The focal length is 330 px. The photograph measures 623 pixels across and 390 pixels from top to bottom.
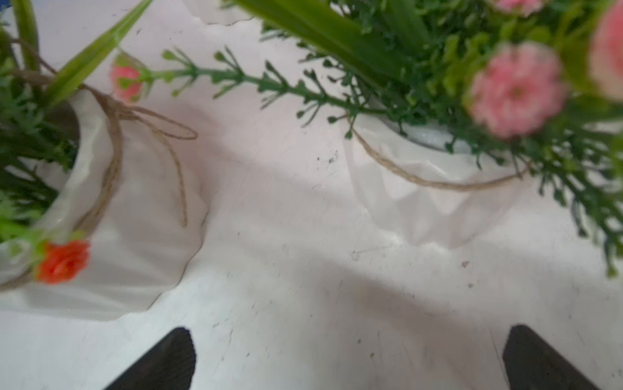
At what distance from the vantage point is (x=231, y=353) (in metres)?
0.176

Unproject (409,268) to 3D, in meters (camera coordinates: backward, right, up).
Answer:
(-0.167, 0.051, -0.035)

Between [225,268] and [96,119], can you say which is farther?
[225,268]

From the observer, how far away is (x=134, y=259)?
0.528 ft

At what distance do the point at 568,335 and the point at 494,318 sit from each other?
0.103ft

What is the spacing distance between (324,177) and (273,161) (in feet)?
0.115

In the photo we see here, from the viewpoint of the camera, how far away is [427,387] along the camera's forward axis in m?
0.148

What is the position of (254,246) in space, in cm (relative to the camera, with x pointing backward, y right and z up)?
(-19.3, -3.1, -2.6)

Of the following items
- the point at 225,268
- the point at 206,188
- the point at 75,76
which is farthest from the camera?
the point at 206,188

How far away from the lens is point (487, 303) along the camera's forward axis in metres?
0.153

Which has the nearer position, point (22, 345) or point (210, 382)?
point (210, 382)

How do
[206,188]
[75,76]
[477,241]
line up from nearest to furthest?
[75,76] → [477,241] → [206,188]

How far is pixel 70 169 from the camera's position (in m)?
0.146

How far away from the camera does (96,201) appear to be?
138 millimetres

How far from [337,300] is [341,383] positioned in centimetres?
3.3

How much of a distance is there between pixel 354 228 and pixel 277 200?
1.94 inches

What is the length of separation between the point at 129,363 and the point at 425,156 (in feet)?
0.582

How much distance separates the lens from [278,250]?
0.619 ft

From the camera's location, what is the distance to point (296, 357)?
0.167m

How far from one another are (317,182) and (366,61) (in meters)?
0.127

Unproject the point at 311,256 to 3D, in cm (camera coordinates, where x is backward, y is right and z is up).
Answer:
(-18.3, 0.1, -3.0)

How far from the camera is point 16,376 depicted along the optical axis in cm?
20.0

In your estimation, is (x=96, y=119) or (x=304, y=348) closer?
(x=96, y=119)
